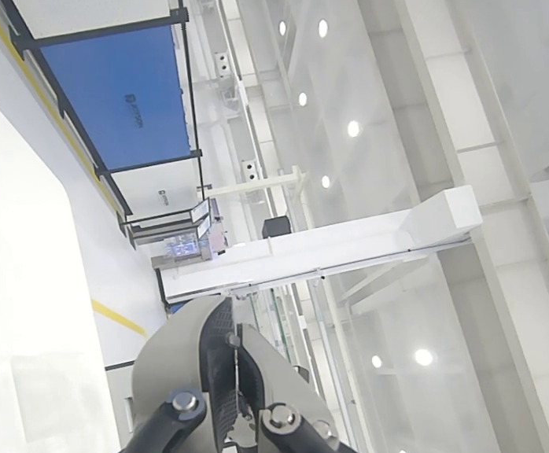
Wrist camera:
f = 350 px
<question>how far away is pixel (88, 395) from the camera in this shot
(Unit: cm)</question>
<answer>48.5cm</answer>
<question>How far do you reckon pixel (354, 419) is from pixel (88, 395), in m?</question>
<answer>4.744m</answer>
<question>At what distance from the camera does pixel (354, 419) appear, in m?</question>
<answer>4.375m</answer>
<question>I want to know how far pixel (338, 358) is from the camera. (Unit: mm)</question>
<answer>4604mm</answer>
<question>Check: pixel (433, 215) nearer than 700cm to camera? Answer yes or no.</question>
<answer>yes</answer>
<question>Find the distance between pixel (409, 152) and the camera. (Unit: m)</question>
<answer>4.315m</answer>
